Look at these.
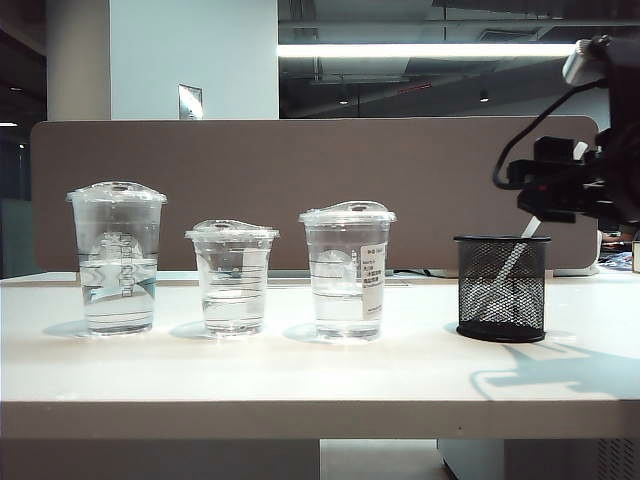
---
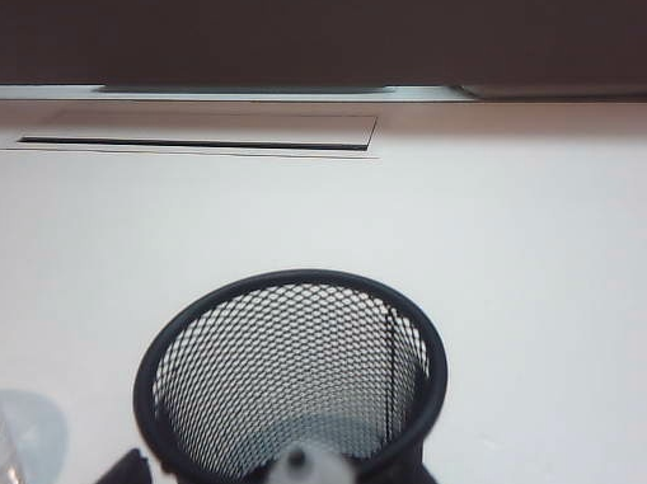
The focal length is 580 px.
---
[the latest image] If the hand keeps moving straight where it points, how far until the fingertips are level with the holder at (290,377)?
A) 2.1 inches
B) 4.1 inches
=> B)
